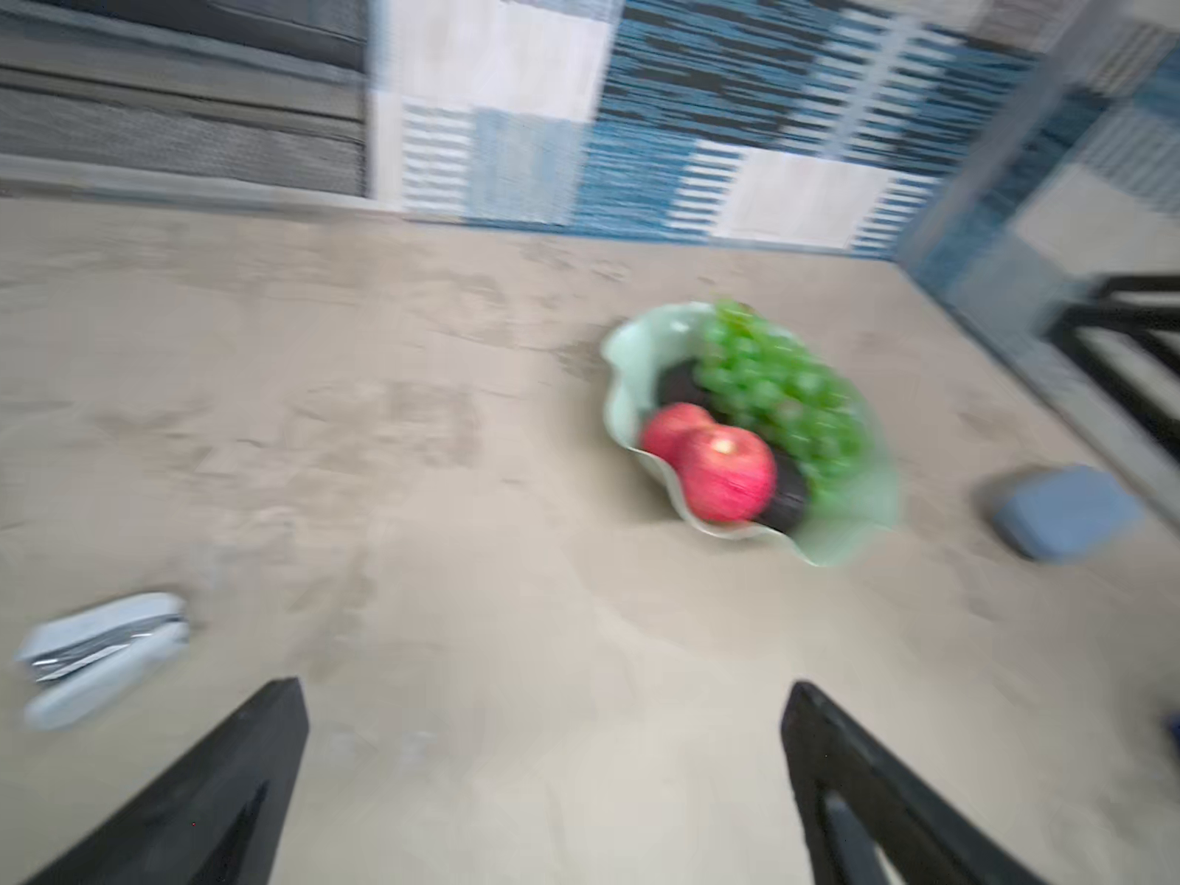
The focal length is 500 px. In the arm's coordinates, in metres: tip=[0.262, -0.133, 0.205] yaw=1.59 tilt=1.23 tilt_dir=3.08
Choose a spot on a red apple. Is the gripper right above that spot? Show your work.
Red apple: pixel (726, 468)
Going straight down, the gripper lands at: (446, 840)
Gap right in the image: about 0.140 m
Gap up in the image: about 0.159 m
Image right, in the arm's axes = (cos(yaw), sin(yaw)) = (cos(1.59), sin(1.59)) = (-0.019, 1.000)
Image up, in the arm's axes = (-sin(yaw), cos(yaw)) = (-1.000, -0.019)
Move = gap right * image right + gap up * image up = 0.140 * (-0.019, 1.000) + 0.159 * (-1.000, -0.019) = (-0.162, 0.137) m
Target = tip + move = (0.262, -0.133) + (-0.162, 0.137) = (0.100, 0.004) m
Length of the move = sqrt((-0.162)^2 + 0.137^2) = 0.212 m
Lined up (within 0.02 m)? 0.212 >= 0.02, so no
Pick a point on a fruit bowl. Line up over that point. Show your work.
Fruit bowl: pixel (653, 339)
Going straight down, the gripper lands at: (446, 840)
Gap right in the image: about 0.128 m
Gap up in the image: about 0.306 m
Image right, in the arm's axes = (cos(yaw), sin(yaw)) = (cos(1.59), sin(1.59)) = (-0.019, 1.000)
Image up, in the arm's axes = (-sin(yaw), cos(yaw)) = (-1.000, -0.019)
Move = gap right * image right + gap up * image up = 0.128 * (-0.019, 1.000) + 0.306 * (-1.000, -0.019) = (-0.308, 0.122) m
Target = tip + move = (0.262, -0.133) + (-0.308, 0.122) = (-0.046, -0.011) m
Length of the move = sqrt((-0.308)^2 + 0.122^2) = 0.331 m
Lined up already (within 0.02 m)? 0.331 >= 0.02, so no
